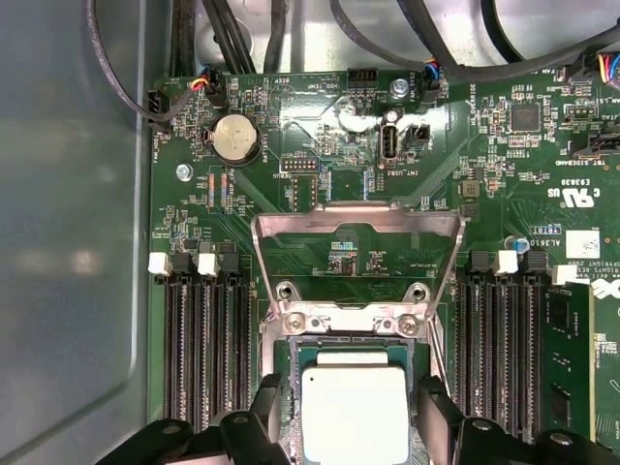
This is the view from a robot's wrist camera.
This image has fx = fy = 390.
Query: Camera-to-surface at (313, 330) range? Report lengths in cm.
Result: 15.9
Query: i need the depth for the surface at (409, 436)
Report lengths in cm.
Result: 15.1
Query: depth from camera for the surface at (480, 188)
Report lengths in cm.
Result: 16.0
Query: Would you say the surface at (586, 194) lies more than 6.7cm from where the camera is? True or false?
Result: true
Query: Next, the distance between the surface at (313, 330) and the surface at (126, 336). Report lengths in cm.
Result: 7.8
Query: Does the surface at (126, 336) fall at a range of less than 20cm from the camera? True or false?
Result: true
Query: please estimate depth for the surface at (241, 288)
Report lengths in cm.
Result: 16.4
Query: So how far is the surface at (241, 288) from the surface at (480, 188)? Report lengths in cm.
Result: 10.9
